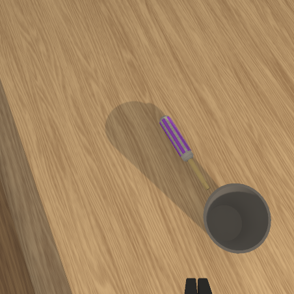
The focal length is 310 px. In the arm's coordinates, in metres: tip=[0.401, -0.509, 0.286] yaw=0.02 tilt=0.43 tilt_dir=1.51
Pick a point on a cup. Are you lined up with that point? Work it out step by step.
Cup: pixel (237, 218)
Going straight down, the gripper lands at: (176, 261)
Error right in the image ≈ 0.080 m
Error up in the image ≈ 0.053 m
Image right, in the arm's axes = (cos(yaw), sin(yaw)) = (cos(0.02), sin(0.02)) = (1.000, 0.020)
Image up, in the arm's axes = (-sin(yaw), cos(yaw)) = (-0.020, 1.000)
Move = error right × image right + error up × image up = 0.080 × (1.000, 0.020) + 0.053 × (-0.020, 1.000) = (0.079, 0.055) m
New position = tip + move = (0.401, -0.509) + (0.079, 0.055) = (0.480, -0.454) m
Length of the move = √(0.079² + 0.055²) = 0.096 m
Lined up (within 0.02 m)? 0.096 ≥ 0.02, so no
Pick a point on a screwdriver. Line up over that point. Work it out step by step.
Screwdriver: pixel (181, 146)
Going straight down, the gripper lands at: (176, 261)
Error right in the image ≈ 0.004 m
Error up in the image ≈ 0.148 m
Image right, in the arm's axes = (cos(yaw), sin(yaw)) = (cos(0.02), sin(0.02)) = (1.000, 0.020)
Image up, in the arm's axes = (-sin(yaw), cos(yaw)) = (-0.020, 1.000)
Move = error right × image right + error up × image up = 0.004 × (1.000, 0.020) + 0.148 × (-0.020, 1.000) = (0.001, 0.148) m
New position = tip + move = (0.401, -0.509) + (0.001, 0.148) = (0.402, -0.361) m
Length of the move = √(0.001² + 0.148²) = 0.148 m
Lined up to begin with (within 0.02 m)? 0.148 ≥ 0.02, so no
